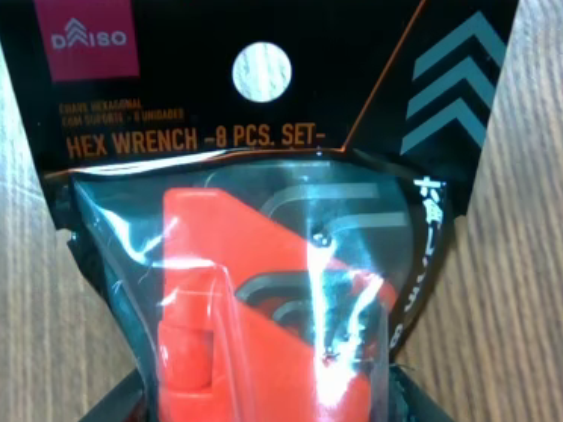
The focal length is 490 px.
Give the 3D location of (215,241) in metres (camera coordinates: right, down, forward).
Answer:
(-0.010, 0.005, 0.078)

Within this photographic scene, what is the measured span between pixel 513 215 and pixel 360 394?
0.055 m

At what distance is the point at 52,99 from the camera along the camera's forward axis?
7.6cm

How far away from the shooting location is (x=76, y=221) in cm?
8.4

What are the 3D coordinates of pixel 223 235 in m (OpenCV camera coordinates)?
(-0.009, 0.004, 0.078)

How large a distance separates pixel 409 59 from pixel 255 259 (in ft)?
0.129

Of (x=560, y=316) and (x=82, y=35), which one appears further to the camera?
(x=560, y=316)

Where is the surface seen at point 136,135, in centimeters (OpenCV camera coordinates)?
(-2.4, -1.3, 8.1)

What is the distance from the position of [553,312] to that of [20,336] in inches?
4.56

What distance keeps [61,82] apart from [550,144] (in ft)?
0.313

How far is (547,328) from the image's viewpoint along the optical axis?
0.323 feet

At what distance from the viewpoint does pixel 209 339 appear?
7.3 centimetres

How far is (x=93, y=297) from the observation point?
0.111 meters

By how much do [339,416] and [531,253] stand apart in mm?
57

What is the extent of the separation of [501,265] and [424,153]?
0.033m

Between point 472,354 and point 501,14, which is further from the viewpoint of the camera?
point 472,354

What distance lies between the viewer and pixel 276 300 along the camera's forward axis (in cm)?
7.4

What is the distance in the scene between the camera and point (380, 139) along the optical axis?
84 millimetres

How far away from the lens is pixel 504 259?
0.333 feet

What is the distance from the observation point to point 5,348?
0.112 metres

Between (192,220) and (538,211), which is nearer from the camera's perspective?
(192,220)
